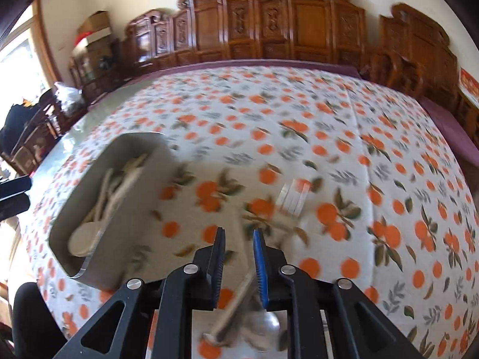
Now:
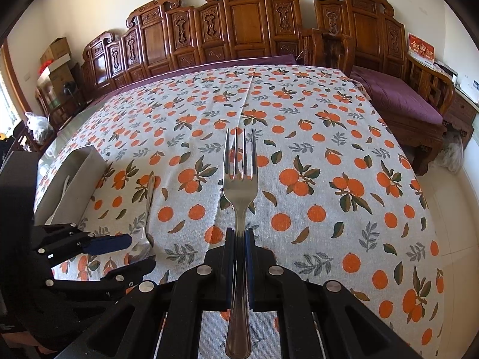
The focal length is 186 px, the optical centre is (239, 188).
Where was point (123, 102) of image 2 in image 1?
[182, 84]
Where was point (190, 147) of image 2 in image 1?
[319, 170]
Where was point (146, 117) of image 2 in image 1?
[228, 108]
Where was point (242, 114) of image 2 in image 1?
[361, 138]
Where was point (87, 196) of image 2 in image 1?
[146, 209]
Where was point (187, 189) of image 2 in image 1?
[332, 234]
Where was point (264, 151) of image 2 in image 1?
[398, 194]
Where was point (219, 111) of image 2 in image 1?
[334, 126]
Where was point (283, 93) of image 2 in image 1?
[385, 120]
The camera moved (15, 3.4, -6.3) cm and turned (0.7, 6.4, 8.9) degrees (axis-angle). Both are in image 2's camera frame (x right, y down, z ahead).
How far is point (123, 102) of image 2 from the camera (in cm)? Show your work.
In image 1: (182, 84)
Lens distortion: too large to triangulate
Depth by eye ≈ 54.5 cm
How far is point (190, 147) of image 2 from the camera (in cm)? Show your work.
In image 1: (319, 170)
Lens distortion: too large to triangulate
Depth by eye ≈ 28.9 cm
